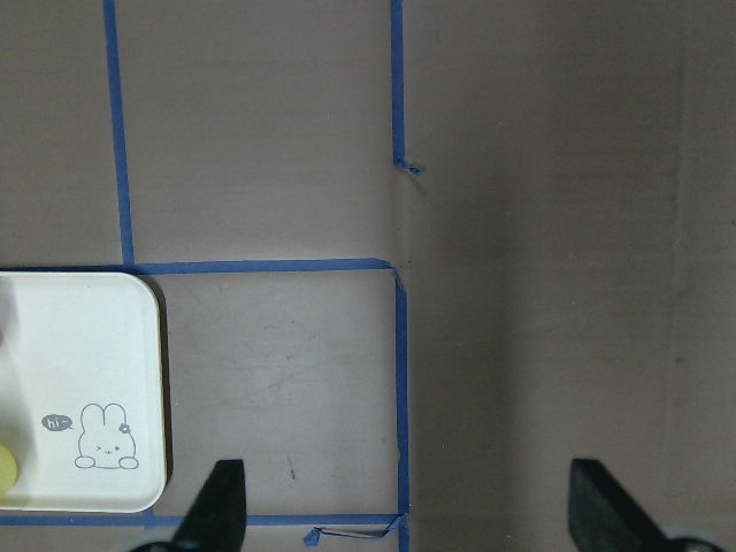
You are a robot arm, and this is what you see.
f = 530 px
Give your best guess for how wide the small long-eared drawing at 106,442 is. (Unit: mm) A rough figure will do.
47 millimetres
